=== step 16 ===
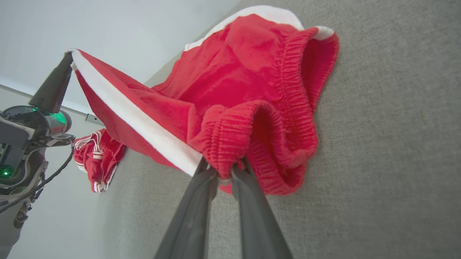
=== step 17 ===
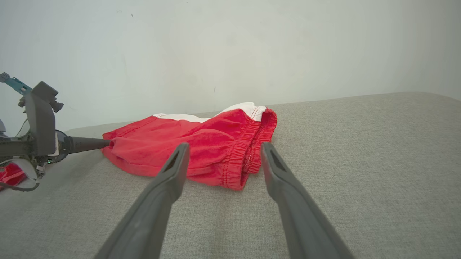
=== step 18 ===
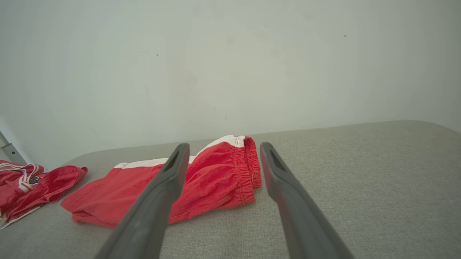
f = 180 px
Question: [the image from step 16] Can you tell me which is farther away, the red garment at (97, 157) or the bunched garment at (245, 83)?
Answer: the red garment

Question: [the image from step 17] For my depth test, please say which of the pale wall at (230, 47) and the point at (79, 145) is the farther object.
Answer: the pale wall at (230, 47)

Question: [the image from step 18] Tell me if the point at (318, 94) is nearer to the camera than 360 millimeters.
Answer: no

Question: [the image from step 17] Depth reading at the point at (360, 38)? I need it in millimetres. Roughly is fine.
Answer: 439 millimeters

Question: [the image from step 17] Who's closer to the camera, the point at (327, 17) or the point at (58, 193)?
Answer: the point at (58, 193)

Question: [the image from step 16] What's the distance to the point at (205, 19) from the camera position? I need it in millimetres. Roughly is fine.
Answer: 471 millimeters

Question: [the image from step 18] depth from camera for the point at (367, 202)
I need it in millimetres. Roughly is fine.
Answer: 215 millimeters

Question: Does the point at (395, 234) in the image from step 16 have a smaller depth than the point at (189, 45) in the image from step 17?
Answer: yes

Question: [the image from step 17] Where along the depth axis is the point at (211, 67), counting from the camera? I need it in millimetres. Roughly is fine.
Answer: 518 millimeters

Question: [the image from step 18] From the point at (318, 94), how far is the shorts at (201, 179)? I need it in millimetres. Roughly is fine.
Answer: 474 millimeters

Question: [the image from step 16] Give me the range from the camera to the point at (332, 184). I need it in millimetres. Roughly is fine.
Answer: 110 millimeters

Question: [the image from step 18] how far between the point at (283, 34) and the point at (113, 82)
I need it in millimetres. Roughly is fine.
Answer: 585 millimeters

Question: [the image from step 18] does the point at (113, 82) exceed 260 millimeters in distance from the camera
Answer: yes

